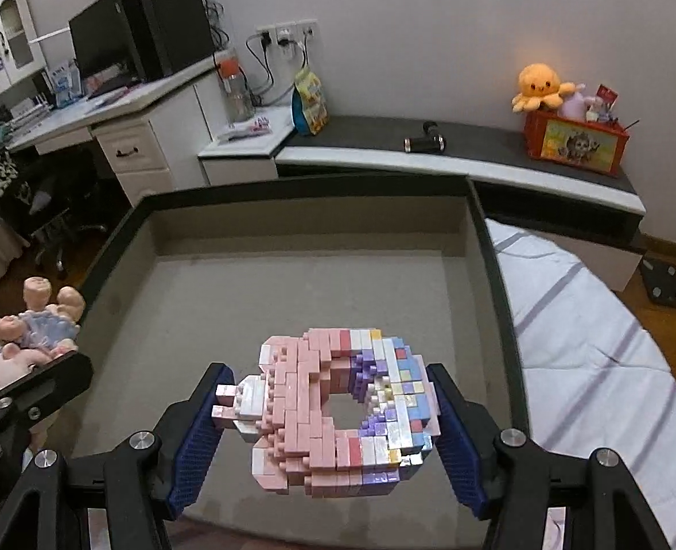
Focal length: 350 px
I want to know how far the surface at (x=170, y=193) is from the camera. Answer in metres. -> Roughly 0.279 m.
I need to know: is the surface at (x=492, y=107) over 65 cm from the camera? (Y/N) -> Y.
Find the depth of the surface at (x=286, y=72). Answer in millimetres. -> Roughly 1177 mm.
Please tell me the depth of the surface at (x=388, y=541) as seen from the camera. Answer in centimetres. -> Roughly 13.5 cm.
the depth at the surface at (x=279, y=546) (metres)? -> Roughly 0.126 m.
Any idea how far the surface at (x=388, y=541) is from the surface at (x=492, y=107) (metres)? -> Roughly 1.272 m.
